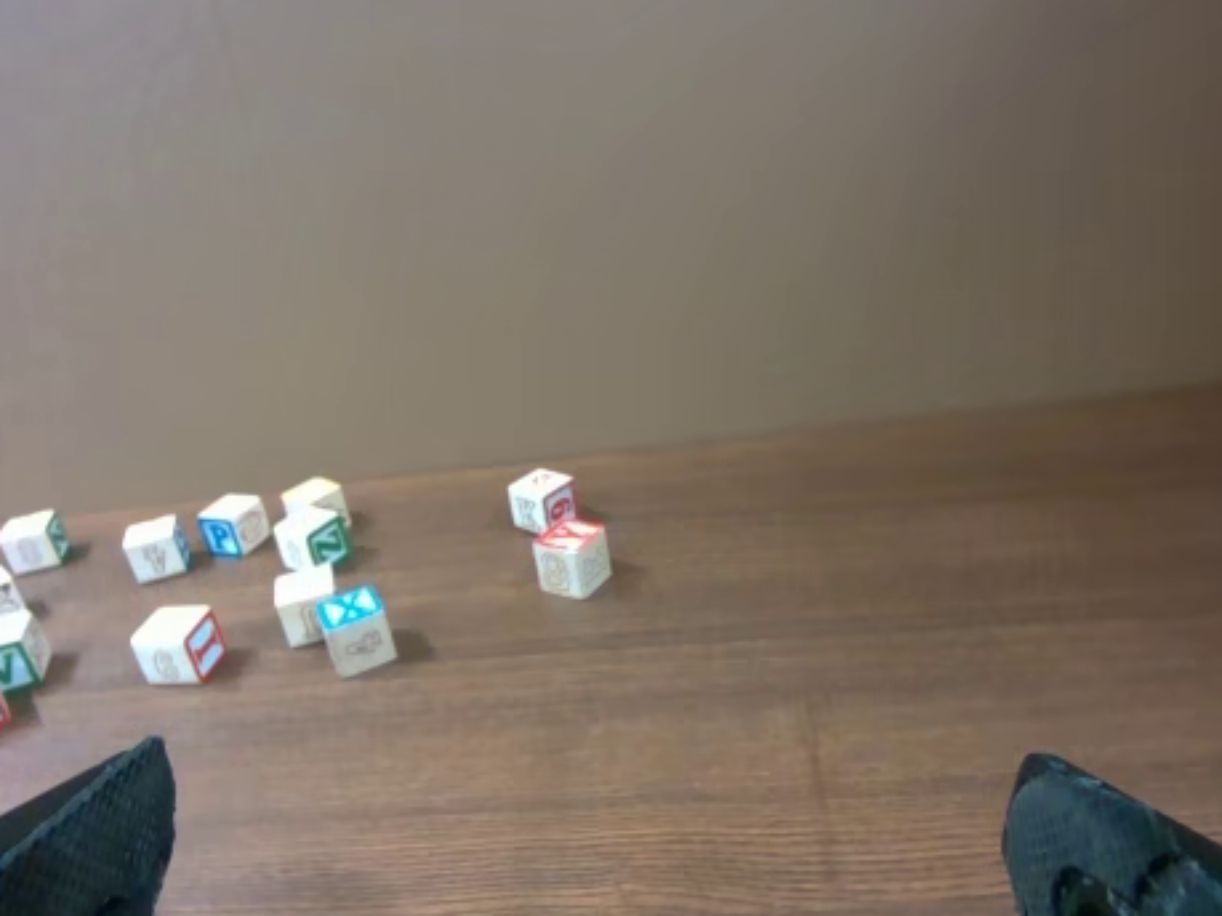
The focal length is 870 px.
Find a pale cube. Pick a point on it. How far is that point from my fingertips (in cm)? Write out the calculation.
Where the fingertips would meet: at (588, 794), depth ≈ 9.5 cm
Pale cube: at (299, 587), depth ≈ 46.0 cm
Forward = object depth − fingertip depth = 46.0 − 9.5 = 36.5 cm
Right of the fingertips ≈ -15.5 cm
Down from the fingertips ≈ 2.4 cm
Total distance = √(forward² + right² + down²) = √(36.5² + (-15.5)² + 2.4²) = 39.7 cm
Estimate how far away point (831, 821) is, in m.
0.313
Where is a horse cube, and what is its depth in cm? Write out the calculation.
Location: (573, 555)
Edges: (565, 520), (578, 596)
Span in pixels = √((578 − 565)² + (596 − 520)²) = 77 px
Actual span ≈ 4.2 cm
Depth = focal length × actual span / span in pixels = 870 × 4.2 / 77 = 47.5 cm
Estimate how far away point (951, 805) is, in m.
0.312
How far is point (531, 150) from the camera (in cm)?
54.6
